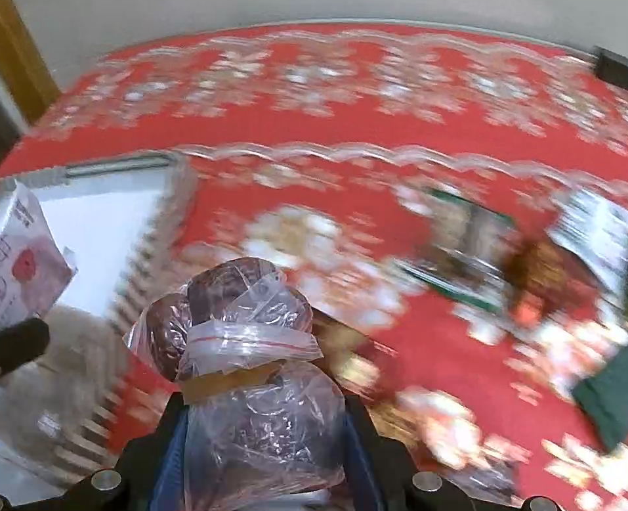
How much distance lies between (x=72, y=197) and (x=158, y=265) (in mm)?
154

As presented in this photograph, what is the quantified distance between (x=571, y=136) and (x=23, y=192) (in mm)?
431

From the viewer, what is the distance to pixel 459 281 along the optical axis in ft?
0.742

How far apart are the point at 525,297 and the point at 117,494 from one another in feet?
0.691

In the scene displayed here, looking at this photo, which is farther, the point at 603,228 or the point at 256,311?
the point at 603,228

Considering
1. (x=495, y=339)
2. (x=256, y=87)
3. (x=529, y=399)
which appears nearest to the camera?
(x=529, y=399)

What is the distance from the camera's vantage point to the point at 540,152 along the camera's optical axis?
31.3cm

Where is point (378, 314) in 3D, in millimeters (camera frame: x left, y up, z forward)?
(-37, -33, 230)

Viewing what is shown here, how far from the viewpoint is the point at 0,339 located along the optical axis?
12.4 centimetres

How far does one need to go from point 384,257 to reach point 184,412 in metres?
0.182

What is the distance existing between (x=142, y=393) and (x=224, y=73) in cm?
37.8

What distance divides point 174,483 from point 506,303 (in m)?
0.213

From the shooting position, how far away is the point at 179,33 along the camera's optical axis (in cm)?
57.2

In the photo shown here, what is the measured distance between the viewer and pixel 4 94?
1.789 feet

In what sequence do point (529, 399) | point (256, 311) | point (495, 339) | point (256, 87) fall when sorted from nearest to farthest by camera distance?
point (256, 311) < point (529, 399) < point (495, 339) < point (256, 87)

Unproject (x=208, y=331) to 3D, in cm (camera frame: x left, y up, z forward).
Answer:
(2.9, -2.1, 10.7)

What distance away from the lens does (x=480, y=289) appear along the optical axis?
0.228m

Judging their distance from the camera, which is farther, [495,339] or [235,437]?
[495,339]

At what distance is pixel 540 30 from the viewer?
18.59 inches

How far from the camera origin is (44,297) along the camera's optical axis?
0.506ft

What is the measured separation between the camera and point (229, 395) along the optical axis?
0.096 m

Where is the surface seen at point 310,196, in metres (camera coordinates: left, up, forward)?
(0.002, 0.043, 0.293)

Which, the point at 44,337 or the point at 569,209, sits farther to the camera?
the point at 569,209
